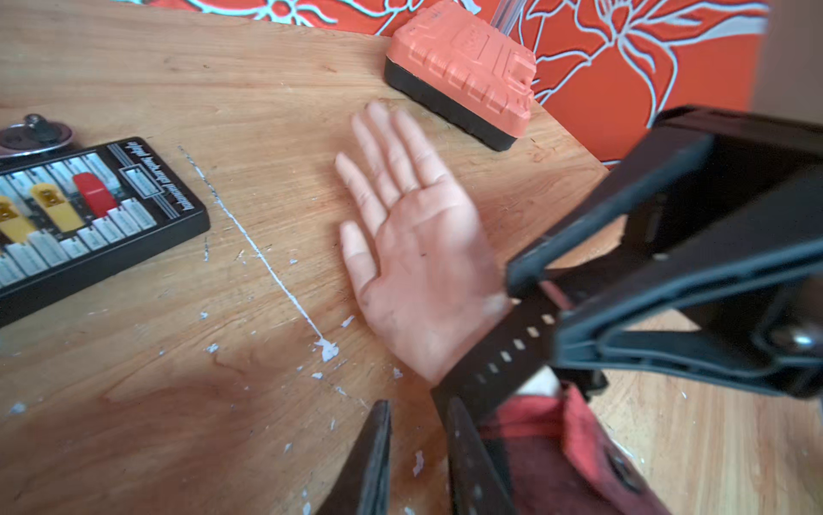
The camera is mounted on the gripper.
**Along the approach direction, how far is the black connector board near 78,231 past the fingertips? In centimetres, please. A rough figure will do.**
6 centimetres

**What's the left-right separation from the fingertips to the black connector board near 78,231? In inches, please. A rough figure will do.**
Left 6 inches

